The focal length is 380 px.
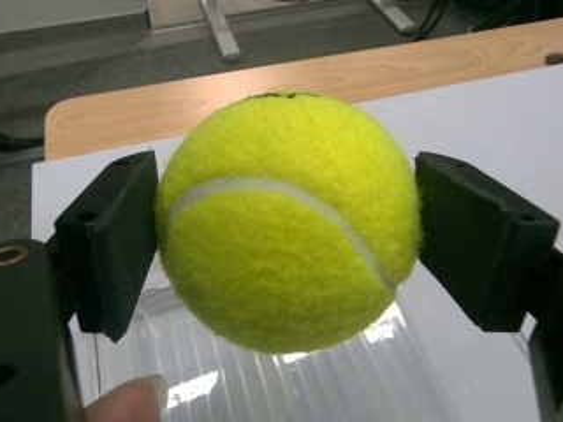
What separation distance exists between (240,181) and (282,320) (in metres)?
0.027

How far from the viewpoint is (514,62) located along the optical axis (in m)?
0.443

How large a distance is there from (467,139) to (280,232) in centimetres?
30.9

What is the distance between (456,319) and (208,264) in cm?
20.5

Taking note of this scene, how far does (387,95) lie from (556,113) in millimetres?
148

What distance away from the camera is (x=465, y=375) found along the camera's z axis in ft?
0.693

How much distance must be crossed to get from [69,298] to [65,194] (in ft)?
0.731

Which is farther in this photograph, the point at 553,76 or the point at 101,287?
the point at 553,76

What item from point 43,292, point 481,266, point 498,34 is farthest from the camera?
point 498,34

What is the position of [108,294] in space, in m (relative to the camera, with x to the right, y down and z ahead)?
(-0.034, 0.016, 0.073)

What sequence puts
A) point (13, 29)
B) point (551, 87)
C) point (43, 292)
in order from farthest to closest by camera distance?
point (13, 29) → point (551, 87) → point (43, 292)

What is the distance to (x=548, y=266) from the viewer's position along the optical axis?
78 millimetres

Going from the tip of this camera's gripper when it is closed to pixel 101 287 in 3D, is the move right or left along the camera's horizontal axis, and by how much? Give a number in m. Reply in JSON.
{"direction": "left", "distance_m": 0.034}

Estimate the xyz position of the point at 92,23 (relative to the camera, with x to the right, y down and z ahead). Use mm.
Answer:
(-796, -789, 1554)

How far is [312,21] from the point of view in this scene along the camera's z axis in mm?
1712

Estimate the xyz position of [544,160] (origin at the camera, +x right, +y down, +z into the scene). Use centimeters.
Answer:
(21.3, -4.1, 32.0)

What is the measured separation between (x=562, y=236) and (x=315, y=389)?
0.209 metres

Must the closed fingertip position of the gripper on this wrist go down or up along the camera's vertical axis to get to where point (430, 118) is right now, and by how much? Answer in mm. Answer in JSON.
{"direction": "up", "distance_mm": 76}

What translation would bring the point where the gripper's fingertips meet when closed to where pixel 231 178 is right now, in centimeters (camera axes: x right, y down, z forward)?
(-0.8, -0.1, -3.9)

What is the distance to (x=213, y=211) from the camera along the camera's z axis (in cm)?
6.8

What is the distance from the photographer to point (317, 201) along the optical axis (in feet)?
0.218

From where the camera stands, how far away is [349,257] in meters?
0.069

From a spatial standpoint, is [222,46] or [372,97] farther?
[222,46]

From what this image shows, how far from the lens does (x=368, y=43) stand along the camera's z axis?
5.408ft

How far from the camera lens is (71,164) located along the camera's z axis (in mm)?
281

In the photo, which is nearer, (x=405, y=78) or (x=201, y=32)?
(x=405, y=78)

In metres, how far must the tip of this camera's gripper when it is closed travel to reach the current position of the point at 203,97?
0.292
